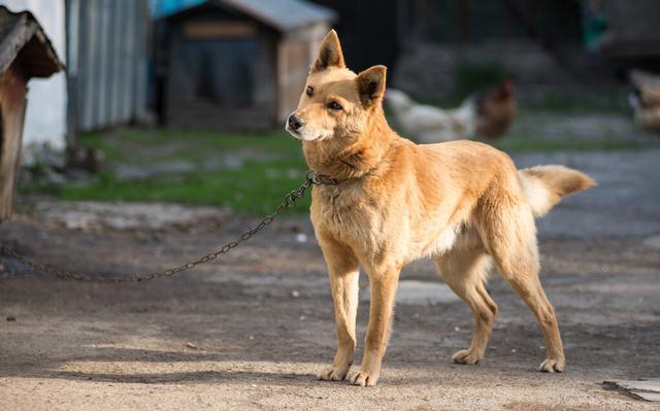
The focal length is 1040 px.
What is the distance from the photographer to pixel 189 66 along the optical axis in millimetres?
17938

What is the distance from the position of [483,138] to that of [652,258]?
8.03 meters

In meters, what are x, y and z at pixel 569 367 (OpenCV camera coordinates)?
(1.35, 0.91, 5.81)

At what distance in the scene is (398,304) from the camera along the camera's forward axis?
730cm

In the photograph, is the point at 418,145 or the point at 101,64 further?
the point at 101,64

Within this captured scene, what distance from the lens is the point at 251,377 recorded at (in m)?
5.27

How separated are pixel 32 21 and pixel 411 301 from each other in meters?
3.26

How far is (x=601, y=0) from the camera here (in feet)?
68.9

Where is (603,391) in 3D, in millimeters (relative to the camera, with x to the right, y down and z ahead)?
(1369, 933, 5176)

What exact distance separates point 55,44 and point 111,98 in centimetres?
399

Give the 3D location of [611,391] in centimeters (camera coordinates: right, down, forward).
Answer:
(140, 93, 516)

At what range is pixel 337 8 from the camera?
79.5 feet

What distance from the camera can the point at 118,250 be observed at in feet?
29.0

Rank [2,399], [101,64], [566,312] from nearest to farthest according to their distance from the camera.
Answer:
1. [2,399]
2. [566,312]
3. [101,64]

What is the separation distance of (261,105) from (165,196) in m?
6.75

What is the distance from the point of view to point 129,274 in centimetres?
797

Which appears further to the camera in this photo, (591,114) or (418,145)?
(591,114)

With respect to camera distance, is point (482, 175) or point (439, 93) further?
point (439, 93)

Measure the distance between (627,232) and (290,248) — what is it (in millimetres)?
3490

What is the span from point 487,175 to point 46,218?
5.41 metres

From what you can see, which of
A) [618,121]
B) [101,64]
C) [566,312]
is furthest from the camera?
[618,121]

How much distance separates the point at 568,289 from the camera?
7.81 meters

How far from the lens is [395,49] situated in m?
24.4
